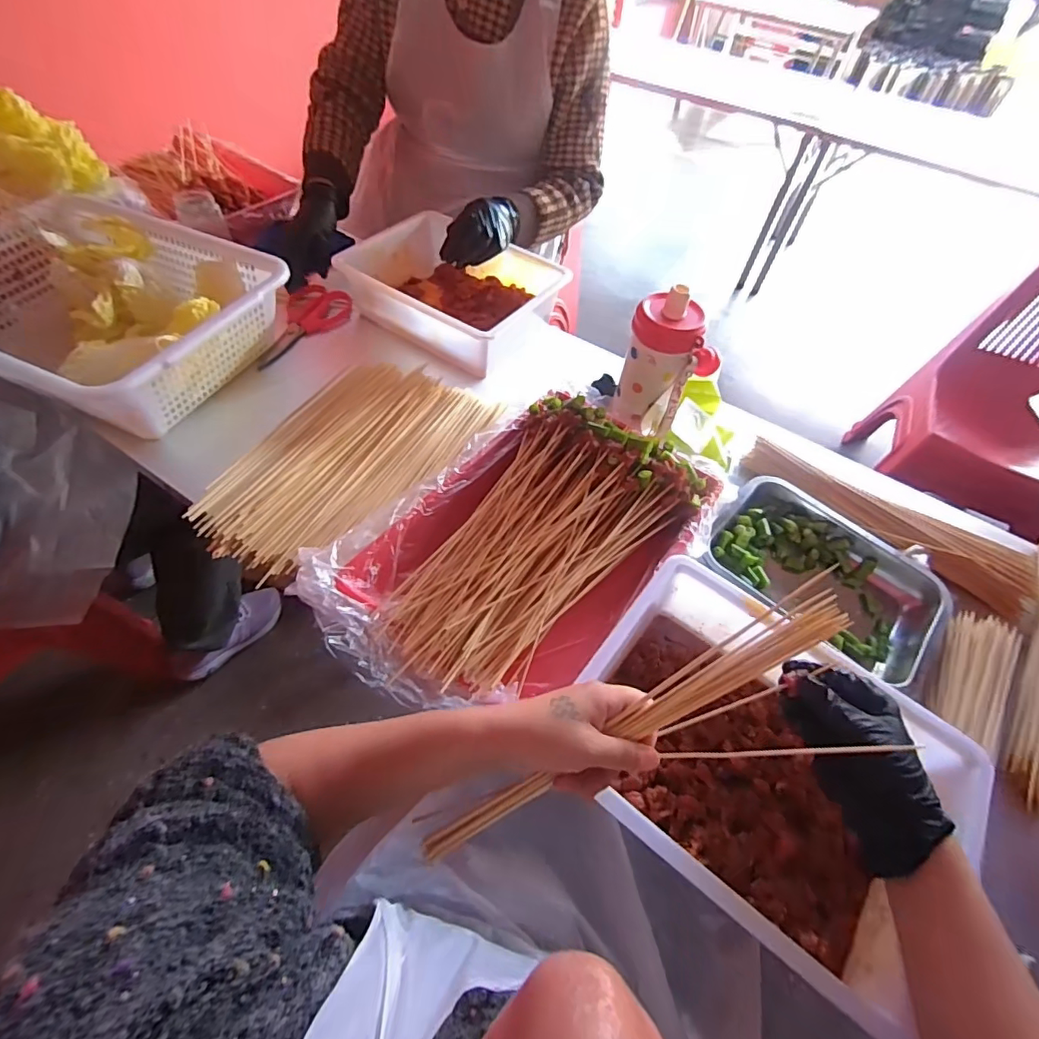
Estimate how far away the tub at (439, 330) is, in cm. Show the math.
Edges: (356, 243), (531, 336)
Physical size ~ 32.9 cm
Size in pixels = sqrt((531 - 356)**2 + (336 - 243)**2) = 198 px
Focal length ~ 510 px
Depth = focal length * physical size / size in pixels = 510 * 32.9 / 198 = 84.7 cm
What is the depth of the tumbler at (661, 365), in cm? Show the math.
Edges: (610, 405), (705, 333)
Physical size ~ 14.7 cm
Size in pixels = sqrt((705 - 610)**2 + (405 - 333)**2) = 119 px
Depth = focal length * physical size / size in pixels = 510 * 14.7 / 119 = 63.0 cm
